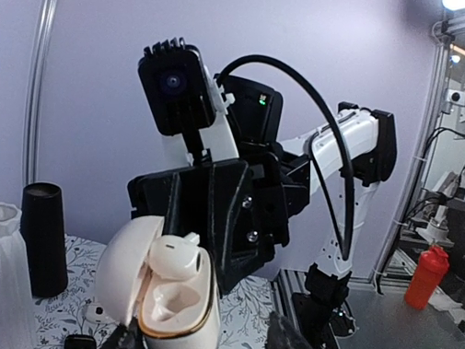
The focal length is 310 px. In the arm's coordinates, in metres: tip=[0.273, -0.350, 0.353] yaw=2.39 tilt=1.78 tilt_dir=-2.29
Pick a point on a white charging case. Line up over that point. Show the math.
White charging case: pixel (180, 322)
Spot straight below the gripper: (205, 330)
Gap right in the image ≈ -0.009 m
Gap up in the image ≈ -0.011 m, ignoring height (the point only appears above the landing spot because of the viewpoint)
Image right, in the arm's axes = (cos(yaw), sin(yaw)) = (cos(2.39), sin(2.39)) = (-0.731, 0.683)
Image up, in the arm's axes = (-sin(yaw), cos(yaw)) = (-0.683, -0.731)
Move = gap right × image right + gap up × image up = -0.009 × (-0.731, 0.683) + (-0.011) × (-0.683, -0.731) = (0.014, 0.002) m
Goal = tip + move = (0.273, -0.350) + (0.014, 0.002) = (0.287, -0.348) m
Distance to move = √(0.014² + 0.002²) = 0.014 m
Lined up before moving (within 0.02 m)? 0.014 < 0.02, so yes
